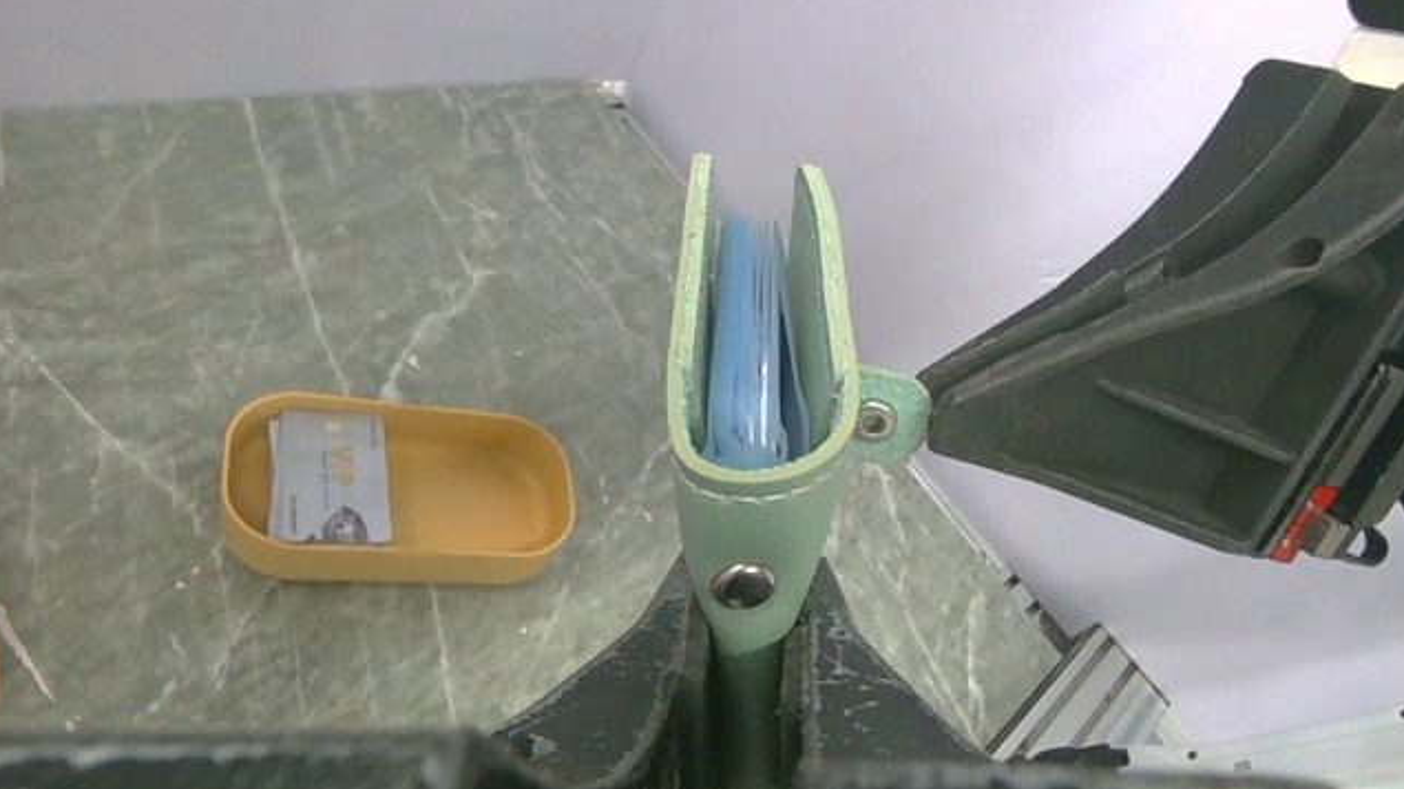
> How long does the mustard-yellow oval tray at [480, 478] measure from end to end? Measure in cm.
19.3 cm.
> Judging from the image, how far is the soft sage-green folding wallet at [752, 511] from the mustard-yellow oval tray at [480, 478]? Measure in cm.
55.5 cm.
